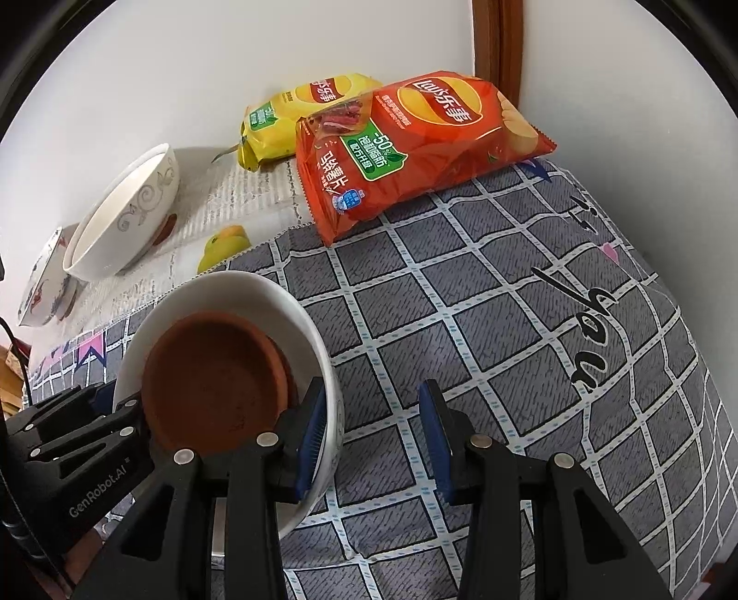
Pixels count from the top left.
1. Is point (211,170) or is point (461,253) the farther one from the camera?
That's point (211,170).
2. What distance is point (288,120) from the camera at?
About 21.7 cm from the camera.
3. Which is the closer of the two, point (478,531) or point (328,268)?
The closer one is point (478,531).
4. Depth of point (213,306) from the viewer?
It's about 12.5 cm away.
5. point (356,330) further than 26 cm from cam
no
